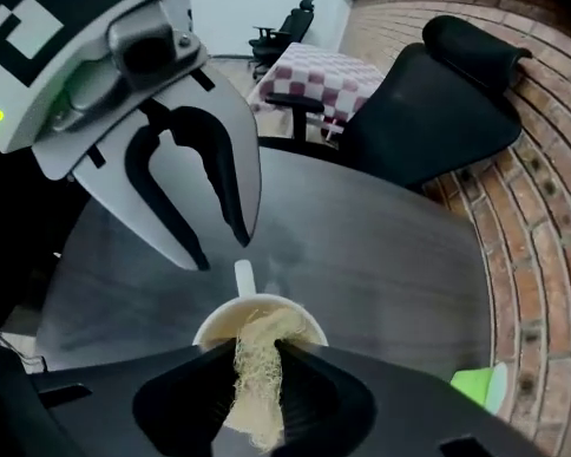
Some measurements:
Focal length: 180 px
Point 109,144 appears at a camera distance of 6.3cm.
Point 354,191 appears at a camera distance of 31.2cm.
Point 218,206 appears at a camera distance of 24.9cm.
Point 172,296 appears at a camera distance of 17.3cm.
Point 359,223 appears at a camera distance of 27.9cm.
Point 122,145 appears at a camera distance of 6.7cm.
